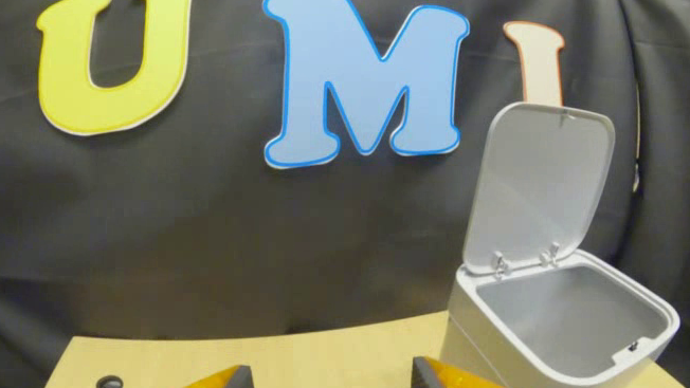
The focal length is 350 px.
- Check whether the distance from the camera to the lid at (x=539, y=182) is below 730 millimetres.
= yes
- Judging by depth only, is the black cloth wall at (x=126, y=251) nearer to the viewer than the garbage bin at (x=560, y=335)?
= no
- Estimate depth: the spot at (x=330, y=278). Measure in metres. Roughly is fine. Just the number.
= 0.61
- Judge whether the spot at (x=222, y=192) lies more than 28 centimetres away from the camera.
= yes
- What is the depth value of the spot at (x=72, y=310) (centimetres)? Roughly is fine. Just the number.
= 51
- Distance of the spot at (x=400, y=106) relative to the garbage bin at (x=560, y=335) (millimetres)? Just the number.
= 467
